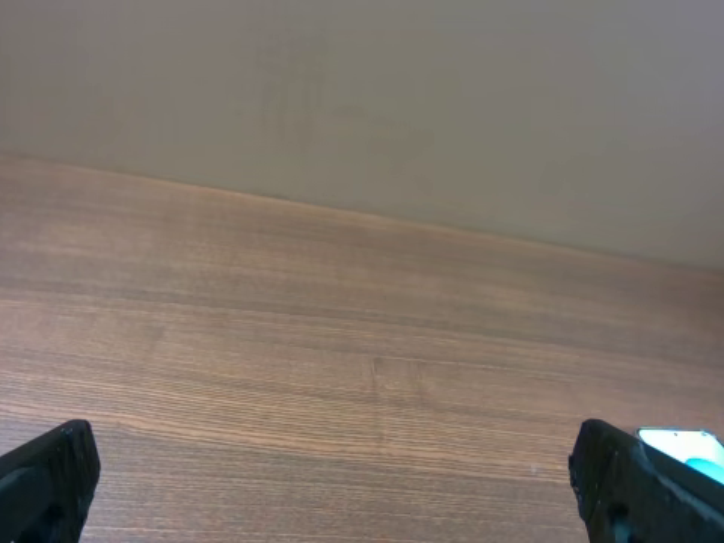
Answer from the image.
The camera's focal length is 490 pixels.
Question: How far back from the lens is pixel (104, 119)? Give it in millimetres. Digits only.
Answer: 558

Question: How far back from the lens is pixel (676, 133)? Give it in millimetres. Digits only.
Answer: 618

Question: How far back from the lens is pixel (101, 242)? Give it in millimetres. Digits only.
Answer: 451

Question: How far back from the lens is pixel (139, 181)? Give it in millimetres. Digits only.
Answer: 580

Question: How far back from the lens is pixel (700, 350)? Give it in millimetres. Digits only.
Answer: 510

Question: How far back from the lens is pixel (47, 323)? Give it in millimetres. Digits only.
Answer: 345

